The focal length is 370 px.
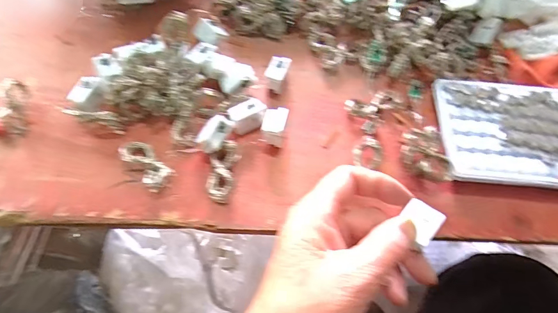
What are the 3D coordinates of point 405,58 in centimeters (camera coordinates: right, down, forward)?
(11.2, -8.7, 33.0)

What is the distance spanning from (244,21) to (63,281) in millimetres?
618

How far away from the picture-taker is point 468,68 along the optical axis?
347mm

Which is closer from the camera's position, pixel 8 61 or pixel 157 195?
pixel 157 195

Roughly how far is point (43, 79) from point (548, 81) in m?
0.456

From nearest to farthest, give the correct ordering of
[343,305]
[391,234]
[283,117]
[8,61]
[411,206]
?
1. [343,305]
2. [391,234]
3. [411,206]
4. [283,117]
5. [8,61]

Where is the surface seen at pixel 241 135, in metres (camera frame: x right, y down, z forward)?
(-0.030, -0.017, 0.301)

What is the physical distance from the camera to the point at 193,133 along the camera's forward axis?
0.291 metres

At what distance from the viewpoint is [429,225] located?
218mm

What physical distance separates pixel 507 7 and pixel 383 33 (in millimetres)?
128

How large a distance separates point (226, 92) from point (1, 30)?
22.8 centimetres

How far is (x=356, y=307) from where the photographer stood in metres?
0.175

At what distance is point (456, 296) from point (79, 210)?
1.061 feet

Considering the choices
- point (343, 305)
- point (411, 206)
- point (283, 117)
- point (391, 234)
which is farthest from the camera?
point (283, 117)

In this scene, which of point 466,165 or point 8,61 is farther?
point 8,61

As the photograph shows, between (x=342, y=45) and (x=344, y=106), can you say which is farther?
(x=342, y=45)

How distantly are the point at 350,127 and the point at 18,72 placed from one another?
0.950ft

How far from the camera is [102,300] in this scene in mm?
670

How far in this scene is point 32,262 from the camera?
1.602ft

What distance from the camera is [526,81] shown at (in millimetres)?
339

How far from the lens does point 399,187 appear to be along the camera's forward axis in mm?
230

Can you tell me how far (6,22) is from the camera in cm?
35.3

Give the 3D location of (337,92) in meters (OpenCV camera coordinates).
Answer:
(0.052, -0.056, 0.329)
